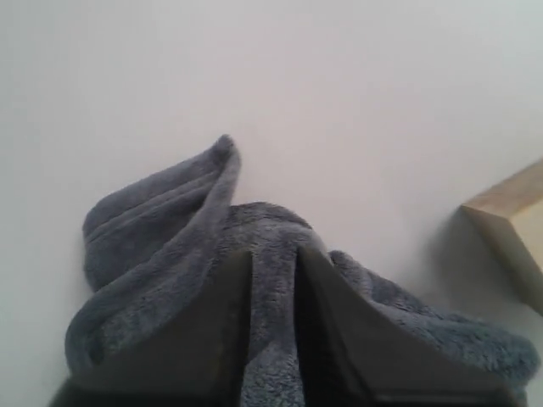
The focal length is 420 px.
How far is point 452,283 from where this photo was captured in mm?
278

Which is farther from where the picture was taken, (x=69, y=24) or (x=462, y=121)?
(x=69, y=24)

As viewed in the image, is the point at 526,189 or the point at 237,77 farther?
the point at 237,77

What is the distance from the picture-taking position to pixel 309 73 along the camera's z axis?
29.0cm

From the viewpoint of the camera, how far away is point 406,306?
0.794 feet

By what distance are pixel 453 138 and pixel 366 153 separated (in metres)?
0.056

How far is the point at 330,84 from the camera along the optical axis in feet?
0.944

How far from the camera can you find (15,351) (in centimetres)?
33.2

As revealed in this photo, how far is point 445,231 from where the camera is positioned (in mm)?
278

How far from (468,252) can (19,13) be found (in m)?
0.371

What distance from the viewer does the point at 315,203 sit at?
291mm

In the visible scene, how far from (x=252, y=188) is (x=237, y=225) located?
31mm

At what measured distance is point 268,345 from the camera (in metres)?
0.257

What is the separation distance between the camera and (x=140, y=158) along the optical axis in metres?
0.311

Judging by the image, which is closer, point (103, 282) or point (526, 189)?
point (526, 189)

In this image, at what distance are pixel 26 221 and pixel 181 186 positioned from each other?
0.135 metres

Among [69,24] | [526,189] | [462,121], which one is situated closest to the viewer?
[526,189]

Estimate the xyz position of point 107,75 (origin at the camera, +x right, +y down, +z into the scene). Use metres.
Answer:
(-0.121, -0.081, 0.314)

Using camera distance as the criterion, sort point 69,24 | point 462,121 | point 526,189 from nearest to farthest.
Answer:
point 526,189, point 462,121, point 69,24

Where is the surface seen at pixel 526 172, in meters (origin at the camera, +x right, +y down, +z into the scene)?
(0.158, -0.007, 0.259)

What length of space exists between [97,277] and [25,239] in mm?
91

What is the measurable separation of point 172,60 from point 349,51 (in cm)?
12.6

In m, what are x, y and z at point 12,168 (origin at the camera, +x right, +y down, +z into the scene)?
(-0.200, -0.013, 0.328)
